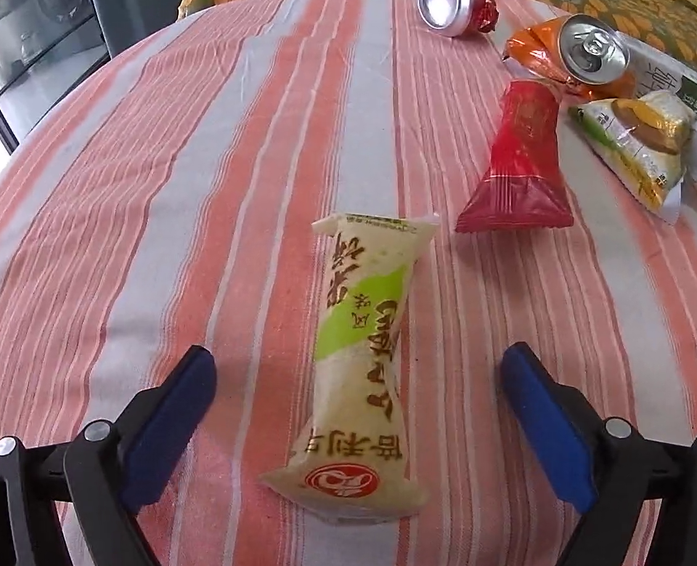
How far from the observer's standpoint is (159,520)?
8.8 centimetres

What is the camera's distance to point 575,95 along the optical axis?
0.657ft

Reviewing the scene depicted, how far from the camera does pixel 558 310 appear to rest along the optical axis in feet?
0.40

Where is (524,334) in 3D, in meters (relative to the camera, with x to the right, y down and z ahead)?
(0.060, 0.018, 0.118)

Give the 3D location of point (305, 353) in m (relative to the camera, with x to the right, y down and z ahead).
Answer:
(-0.013, 0.022, 0.118)

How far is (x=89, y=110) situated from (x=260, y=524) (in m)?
0.29

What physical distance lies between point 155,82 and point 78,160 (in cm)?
8.7

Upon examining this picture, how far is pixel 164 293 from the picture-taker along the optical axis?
13.0 centimetres

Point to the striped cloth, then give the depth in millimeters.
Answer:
(176, 186), 160 millimeters

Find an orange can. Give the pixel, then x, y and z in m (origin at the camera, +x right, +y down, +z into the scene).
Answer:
(589, 54), at (0.145, -0.135, 0.161)

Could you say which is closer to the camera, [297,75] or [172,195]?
[172,195]

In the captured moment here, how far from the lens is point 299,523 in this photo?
0.295ft

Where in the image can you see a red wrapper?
(518, 162)

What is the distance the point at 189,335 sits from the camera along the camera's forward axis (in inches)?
4.79

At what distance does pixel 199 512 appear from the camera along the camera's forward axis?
90 mm

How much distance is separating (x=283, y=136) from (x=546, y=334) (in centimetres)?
14.9

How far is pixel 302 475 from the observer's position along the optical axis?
79 mm

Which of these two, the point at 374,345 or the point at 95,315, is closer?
the point at 374,345

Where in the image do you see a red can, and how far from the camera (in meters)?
(453, 3), 0.216 meters

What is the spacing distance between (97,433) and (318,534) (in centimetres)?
6.3
